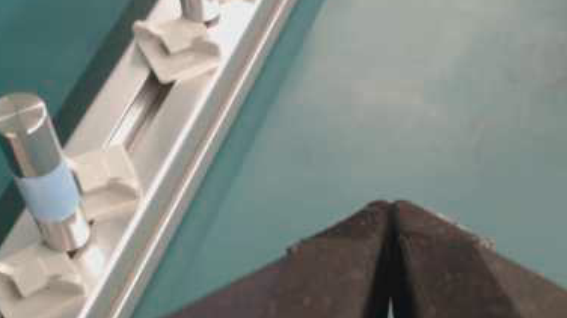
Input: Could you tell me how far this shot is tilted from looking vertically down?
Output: 35°
